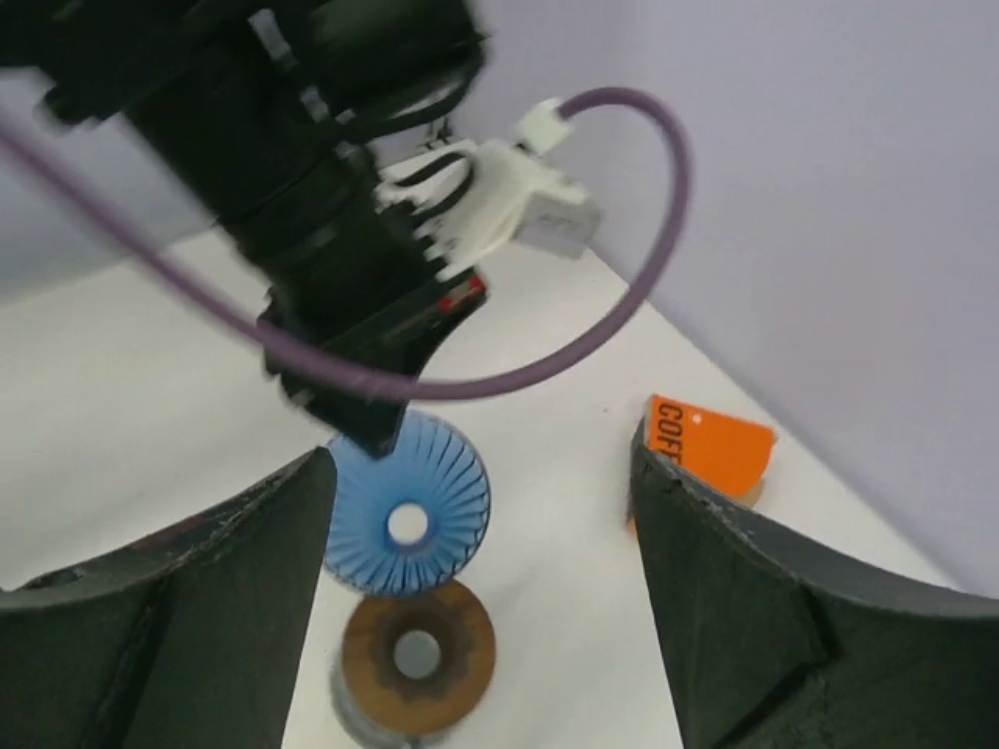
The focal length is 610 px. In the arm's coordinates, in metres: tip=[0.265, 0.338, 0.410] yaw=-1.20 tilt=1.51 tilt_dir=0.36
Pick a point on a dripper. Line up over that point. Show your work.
Dripper: at (409, 503)
Going straight down, the gripper lands at: (384, 682)
Offset right in the image ≈ -0.001 m
Offset up in the image ≈ 0.078 m
Image right, in the arm's axes = (cos(yaw), sin(yaw)) = (cos(-1.20), sin(-1.20)) = (0.362, -0.932)
Image up, in the arm's axes = (-sin(yaw), cos(yaw)) = (0.932, 0.362)
Move = offset right * image right + offset up * image up = -0.001 * (0.362, -0.932) + 0.078 * (0.932, 0.362) = (0.072, 0.029) m
New position = tip + move = (0.265, 0.338) + (0.072, 0.029) = (0.337, 0.367) m
Length of the move = sqrt(0.072^2 + 0.029^2) = 0.078 m
Lined up to begin with (within 0.02 m)? 0.078 >= 0.02, so no
